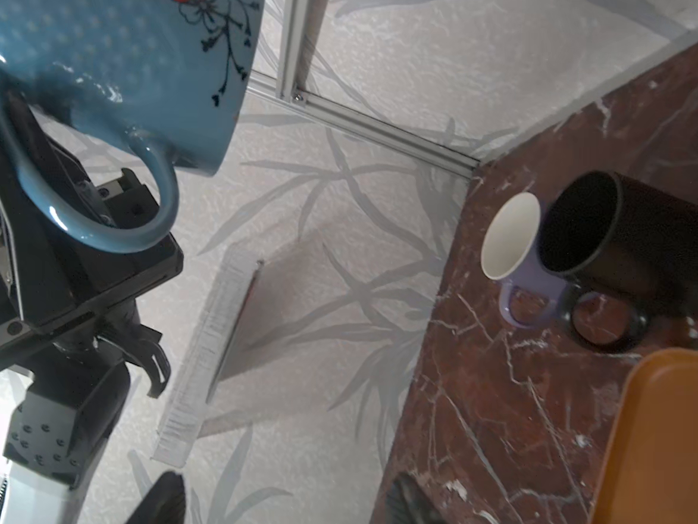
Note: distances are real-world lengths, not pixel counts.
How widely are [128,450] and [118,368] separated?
54.7cm

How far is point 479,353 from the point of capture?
0.589 metres

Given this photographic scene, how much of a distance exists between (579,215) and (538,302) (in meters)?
0.156

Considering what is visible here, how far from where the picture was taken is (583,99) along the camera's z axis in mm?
567

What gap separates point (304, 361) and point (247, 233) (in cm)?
25.9

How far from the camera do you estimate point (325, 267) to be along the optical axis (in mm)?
800

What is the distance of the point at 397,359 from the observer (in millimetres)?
819

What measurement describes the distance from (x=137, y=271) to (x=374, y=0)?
507mm

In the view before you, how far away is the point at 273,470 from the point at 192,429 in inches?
7.01

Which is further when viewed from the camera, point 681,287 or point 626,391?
point 626,391

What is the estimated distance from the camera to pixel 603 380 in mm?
399

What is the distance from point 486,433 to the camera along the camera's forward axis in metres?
0.519

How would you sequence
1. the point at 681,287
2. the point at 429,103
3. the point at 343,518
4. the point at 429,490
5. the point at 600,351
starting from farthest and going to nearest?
the point at 343,518 > the point at 429,103 > the point at 429,490 > the point at 600,351 > the point at 681,287

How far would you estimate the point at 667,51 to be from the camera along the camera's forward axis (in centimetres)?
46.9

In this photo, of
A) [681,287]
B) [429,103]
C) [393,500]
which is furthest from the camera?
[429,103]

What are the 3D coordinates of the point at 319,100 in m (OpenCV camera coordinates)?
(-0.064, -0.295, 0.786)

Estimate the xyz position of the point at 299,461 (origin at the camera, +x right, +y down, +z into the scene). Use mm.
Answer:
(-100, 355, 762)

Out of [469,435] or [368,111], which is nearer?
[469,435]

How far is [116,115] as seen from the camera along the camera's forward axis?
0.127m

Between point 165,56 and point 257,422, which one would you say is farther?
point 257,422

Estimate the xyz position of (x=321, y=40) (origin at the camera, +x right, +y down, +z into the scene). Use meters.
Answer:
(-0.050, -0.329, 0.638)

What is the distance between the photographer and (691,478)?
309 millimetres

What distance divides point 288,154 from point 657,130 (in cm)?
55.4
